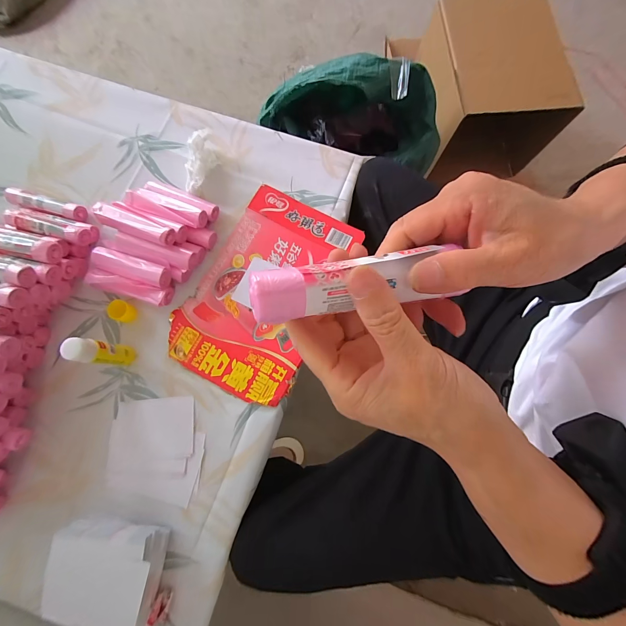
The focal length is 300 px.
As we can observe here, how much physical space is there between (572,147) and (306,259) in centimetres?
105.8

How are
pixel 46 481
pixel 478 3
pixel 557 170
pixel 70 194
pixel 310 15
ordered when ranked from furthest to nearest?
pixel 310 15, pixel 557 170, pixel 478 3, pixel 70 194, pixel 46 481

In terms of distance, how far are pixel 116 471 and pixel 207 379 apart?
0.553 ft

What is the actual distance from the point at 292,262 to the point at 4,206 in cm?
48.8

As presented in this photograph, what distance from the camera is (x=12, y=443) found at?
0.38 m

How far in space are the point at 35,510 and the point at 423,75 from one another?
3.001 feet

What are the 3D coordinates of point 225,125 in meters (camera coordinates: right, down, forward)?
(-0.155, -0.331, 0.535)

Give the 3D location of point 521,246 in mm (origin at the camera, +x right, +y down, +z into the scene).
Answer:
(107, -34, 155)

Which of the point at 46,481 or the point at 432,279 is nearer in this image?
the point at 432,279

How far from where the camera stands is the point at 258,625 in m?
0.49

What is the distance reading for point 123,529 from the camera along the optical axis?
0.37 meters

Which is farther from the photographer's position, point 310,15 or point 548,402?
point 310,15

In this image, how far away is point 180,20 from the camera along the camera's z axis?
43.45 inches

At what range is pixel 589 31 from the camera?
41.90 inches

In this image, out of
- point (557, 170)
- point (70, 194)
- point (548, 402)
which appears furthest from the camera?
point (557, 170)

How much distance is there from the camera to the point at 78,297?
18.53 inches

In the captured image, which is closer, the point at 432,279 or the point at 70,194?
the point at 432,279

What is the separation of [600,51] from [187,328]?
5.390 ft

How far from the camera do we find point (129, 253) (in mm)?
448

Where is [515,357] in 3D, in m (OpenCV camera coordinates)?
(0.208, 0.046, 0.310)

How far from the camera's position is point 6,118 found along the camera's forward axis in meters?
0.53

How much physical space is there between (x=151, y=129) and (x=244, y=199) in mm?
216

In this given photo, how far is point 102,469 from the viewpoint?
0.42m
